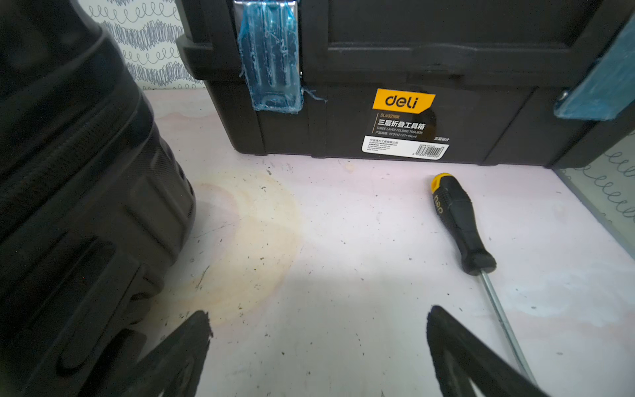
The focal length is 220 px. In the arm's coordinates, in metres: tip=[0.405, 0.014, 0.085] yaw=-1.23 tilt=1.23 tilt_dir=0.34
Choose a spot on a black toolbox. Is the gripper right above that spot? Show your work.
Black toolbox: pixel (497, 57)
Going straight down, the gripper lands at: (316, 357)
Error right in the picture: about 0.125 m
Error up in the picture: about 0.140 m
Picture right, in the arm's axes = (cos(yaw), sin(yaw)) = (cos(-1.23), sin(-1.23)) = (0.334, -0.942)
Picture up, in the arm's axes = (-sin(yaw), cos(yaw)) = (0.942, 0.334)
Move = error right * picture right + error up * picture up = 0.125 * (0.334, -0.942) + 0.140 * (0.942, 0.334) = (0.174, -0.071) m
New position = tip + move = (0.405, 0.014) + (0.174, -0.071) = (0.579, -0.057) m
Length of the move = sqrt(0.174^2 + (-0.071)^2) = 0.188 m
Lined up (within 0.02 m)? 0.188 >= 0.02, so no
